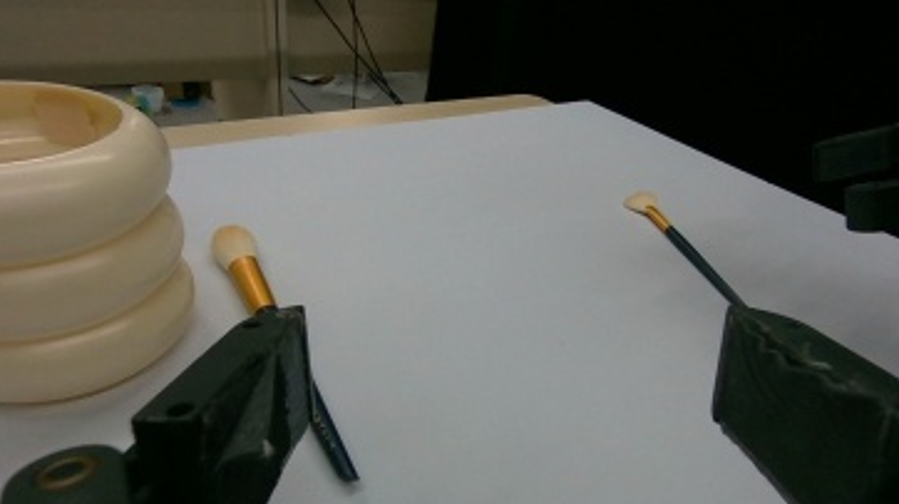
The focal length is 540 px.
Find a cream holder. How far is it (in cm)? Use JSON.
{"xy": [68, 271], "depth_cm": 18.5}
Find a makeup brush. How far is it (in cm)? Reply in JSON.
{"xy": [641, 204], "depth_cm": 45.5}
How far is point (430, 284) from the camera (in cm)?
32.2
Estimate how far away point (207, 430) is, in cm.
6.5
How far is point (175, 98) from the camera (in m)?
2.141
